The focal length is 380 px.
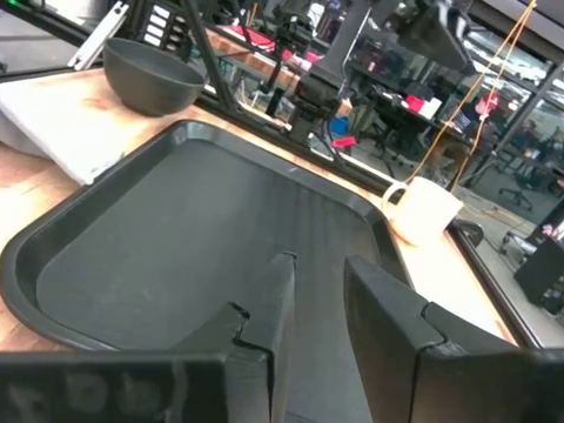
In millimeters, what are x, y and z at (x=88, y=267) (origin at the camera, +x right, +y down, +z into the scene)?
(-142, 41, 283)

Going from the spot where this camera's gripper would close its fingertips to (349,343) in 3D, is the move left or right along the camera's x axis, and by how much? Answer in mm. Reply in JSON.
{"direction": "right", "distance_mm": 48}

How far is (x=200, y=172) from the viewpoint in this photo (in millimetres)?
493

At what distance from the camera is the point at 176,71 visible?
62.3cm

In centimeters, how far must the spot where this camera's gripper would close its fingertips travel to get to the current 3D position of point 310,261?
32.3

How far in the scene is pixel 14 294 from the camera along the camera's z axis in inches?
8.56

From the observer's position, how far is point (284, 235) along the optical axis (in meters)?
0.452

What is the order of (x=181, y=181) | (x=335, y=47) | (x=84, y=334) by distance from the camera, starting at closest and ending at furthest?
1. (x=84, y=334)
2. (x=181, y=181)
3. (x=335, y=47)

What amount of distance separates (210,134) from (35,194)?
0.984 feet

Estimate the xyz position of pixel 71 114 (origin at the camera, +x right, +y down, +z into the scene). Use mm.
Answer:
(-259, -119, 471)

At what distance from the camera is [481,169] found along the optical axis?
4.005 m

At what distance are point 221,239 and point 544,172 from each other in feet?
14.599

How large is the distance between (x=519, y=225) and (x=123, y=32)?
14.428ft

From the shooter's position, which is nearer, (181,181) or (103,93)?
(181,181)

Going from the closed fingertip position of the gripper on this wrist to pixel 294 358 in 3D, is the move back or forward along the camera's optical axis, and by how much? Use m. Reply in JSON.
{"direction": "forward", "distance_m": 0.189}

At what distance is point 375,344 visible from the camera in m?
0.081

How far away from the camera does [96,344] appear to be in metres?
0.220

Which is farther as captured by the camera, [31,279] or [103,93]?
[103,93]

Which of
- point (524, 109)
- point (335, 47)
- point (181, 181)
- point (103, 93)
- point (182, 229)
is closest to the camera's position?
point (182, 229)

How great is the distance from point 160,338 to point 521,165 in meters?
4.505

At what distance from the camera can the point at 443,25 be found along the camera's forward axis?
0.429 meters

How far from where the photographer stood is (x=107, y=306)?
0.262 meters

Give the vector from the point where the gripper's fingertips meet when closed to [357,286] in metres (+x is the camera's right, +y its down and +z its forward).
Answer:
(0.006, 0.000, -0.017)

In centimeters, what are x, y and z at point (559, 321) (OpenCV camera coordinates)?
(220.4, 87.1, 296.7)

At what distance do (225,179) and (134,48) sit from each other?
0.261m

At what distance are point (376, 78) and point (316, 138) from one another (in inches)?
134.33

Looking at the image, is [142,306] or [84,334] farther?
[142,306]
